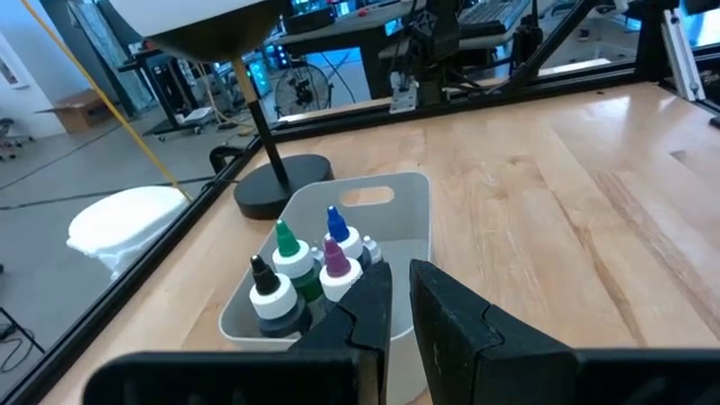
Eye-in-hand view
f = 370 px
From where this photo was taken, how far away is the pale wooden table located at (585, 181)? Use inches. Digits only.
16.6
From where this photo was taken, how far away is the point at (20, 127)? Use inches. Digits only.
211.9
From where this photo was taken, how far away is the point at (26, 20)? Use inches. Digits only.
193.2
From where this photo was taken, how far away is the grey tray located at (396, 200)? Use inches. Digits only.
14.8
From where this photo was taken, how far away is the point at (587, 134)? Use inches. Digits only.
20.2
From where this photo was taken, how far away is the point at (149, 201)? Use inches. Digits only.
50.5
